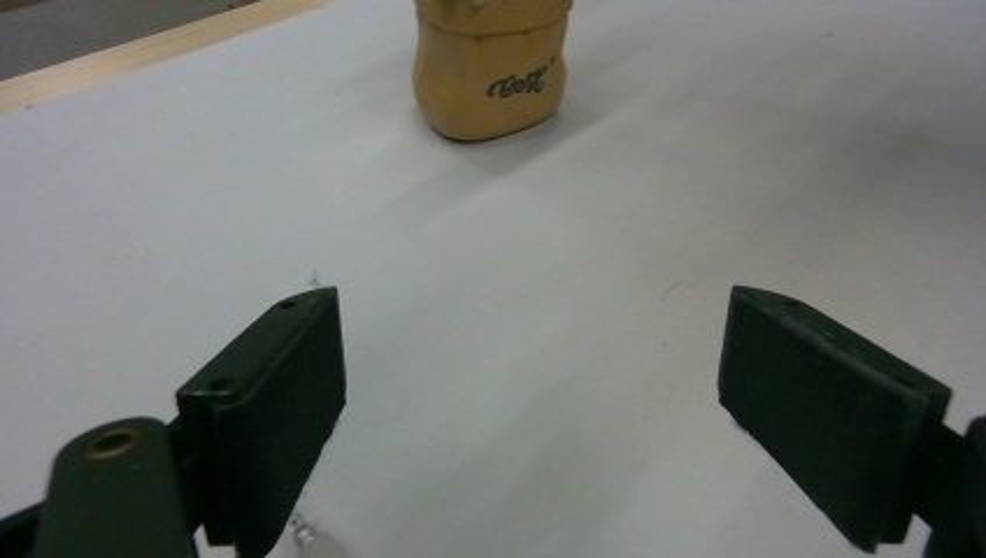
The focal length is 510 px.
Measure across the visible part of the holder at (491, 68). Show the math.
True size ≈ 7.7 cm
Edge pixels: (415, 70), (563, 70)
Size in the image = 563 - 415 = 148 px
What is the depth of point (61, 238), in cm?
23.2
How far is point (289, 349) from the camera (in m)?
0.076
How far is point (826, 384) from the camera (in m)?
0.074
